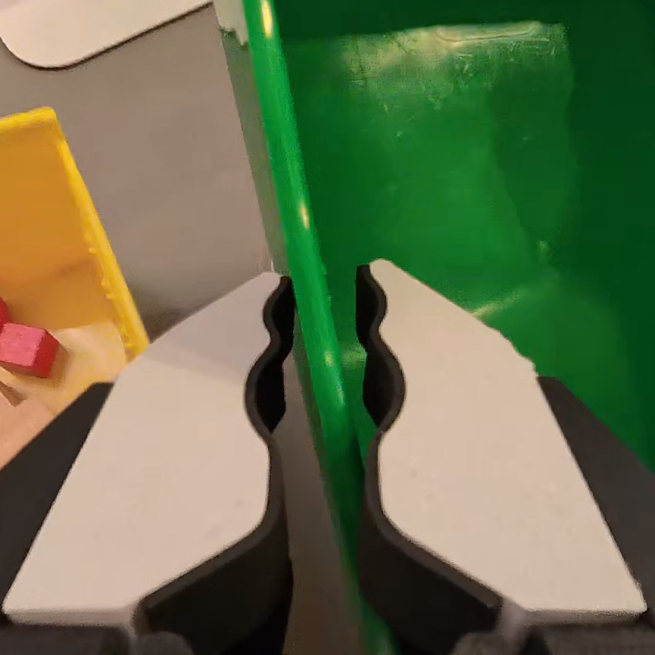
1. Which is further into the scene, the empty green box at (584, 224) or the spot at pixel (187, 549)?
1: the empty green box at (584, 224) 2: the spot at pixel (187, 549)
1
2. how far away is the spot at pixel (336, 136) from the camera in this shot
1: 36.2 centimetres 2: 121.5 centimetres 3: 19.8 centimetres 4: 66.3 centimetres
3
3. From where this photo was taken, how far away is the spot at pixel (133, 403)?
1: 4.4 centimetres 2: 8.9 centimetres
2
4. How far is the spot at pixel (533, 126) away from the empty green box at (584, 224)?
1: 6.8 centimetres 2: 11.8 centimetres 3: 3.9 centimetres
3
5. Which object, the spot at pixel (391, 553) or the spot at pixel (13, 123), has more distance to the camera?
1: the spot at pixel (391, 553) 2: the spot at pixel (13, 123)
2
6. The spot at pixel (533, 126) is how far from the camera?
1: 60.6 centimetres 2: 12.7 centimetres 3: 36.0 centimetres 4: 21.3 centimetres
4
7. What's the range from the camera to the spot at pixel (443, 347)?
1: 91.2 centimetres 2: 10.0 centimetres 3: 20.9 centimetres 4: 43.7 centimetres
2
